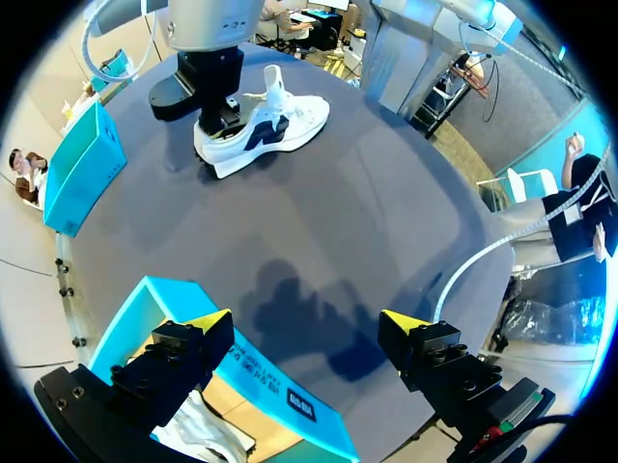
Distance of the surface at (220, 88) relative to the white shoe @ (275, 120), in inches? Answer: 6
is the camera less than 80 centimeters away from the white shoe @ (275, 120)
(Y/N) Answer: Y
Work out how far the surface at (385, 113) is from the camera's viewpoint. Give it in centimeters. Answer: 46
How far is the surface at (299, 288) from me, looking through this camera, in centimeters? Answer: 33
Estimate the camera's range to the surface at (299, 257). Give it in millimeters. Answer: 346
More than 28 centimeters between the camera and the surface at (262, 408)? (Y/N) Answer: N
